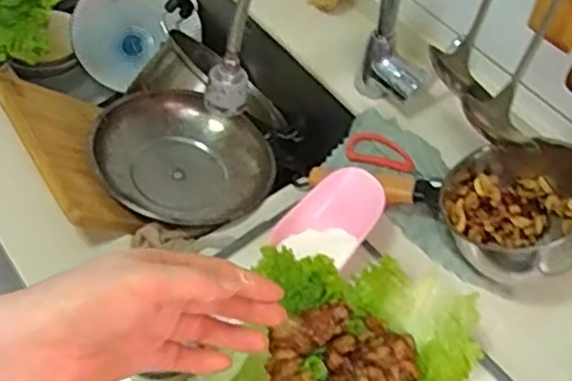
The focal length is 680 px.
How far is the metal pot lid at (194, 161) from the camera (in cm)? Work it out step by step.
Endpoints: (92, 161), (276, 161)
Physical size ≈ 22.5 cm
Size in pixels = 276 − 92 = 184 px
Distance = focal length × physical size / size in pixels = 680 × 22.5 / 184 = 83.2 cm
